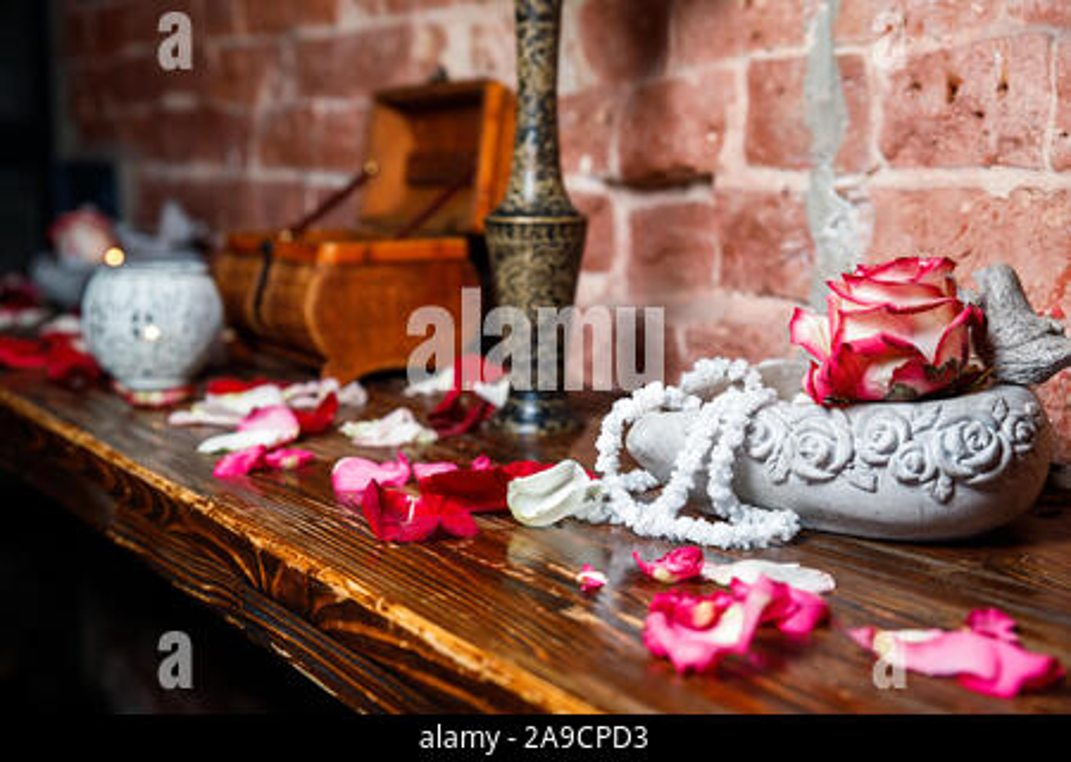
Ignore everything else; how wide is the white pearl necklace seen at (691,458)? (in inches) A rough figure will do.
approximately 3 inches

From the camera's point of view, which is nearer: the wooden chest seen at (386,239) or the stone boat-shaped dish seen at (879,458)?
the stone boat-shaped dish

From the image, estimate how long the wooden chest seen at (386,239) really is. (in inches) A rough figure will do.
approximately 9 inches

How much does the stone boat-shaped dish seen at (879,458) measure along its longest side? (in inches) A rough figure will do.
approximately 7 inches

